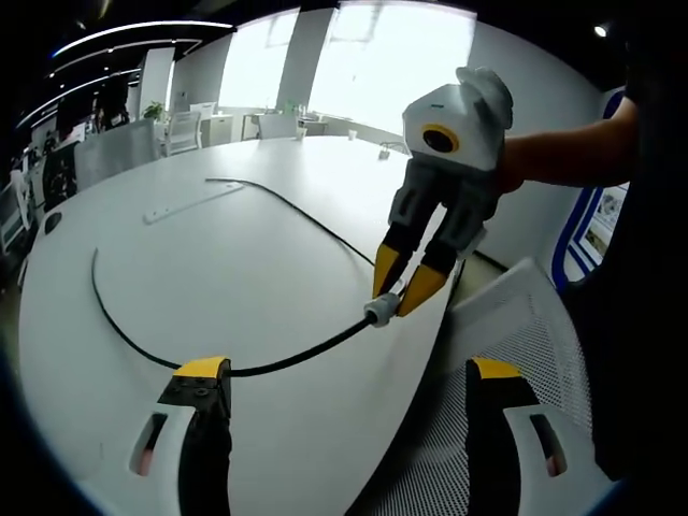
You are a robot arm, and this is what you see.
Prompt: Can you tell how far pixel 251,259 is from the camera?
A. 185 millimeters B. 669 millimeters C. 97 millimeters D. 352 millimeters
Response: D

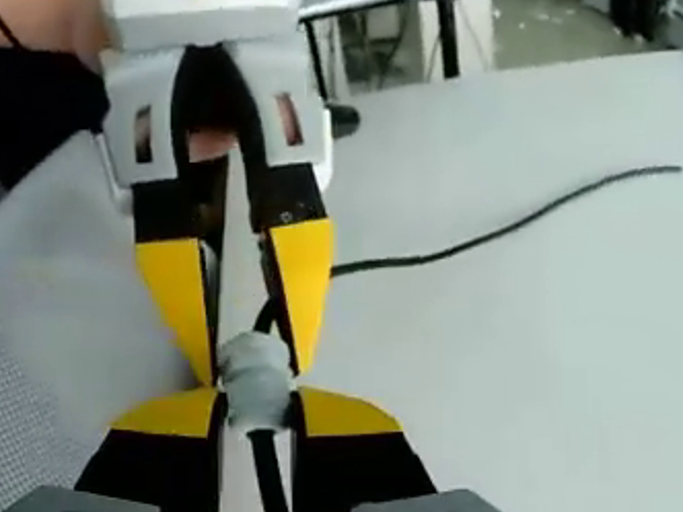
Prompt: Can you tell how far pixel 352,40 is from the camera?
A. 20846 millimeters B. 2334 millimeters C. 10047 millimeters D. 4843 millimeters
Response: B

